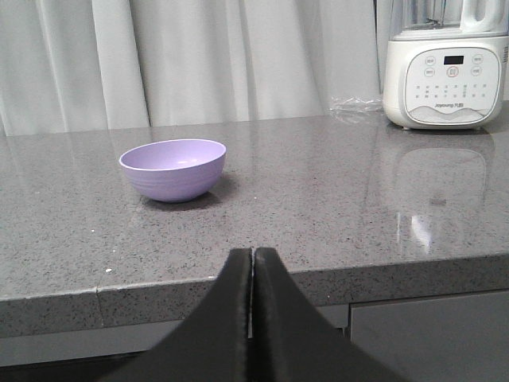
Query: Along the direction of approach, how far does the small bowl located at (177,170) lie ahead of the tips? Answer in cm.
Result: approximately 31.6 cm
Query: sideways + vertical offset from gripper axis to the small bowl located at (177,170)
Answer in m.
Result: left by 0.081 m, down by 0.080 m
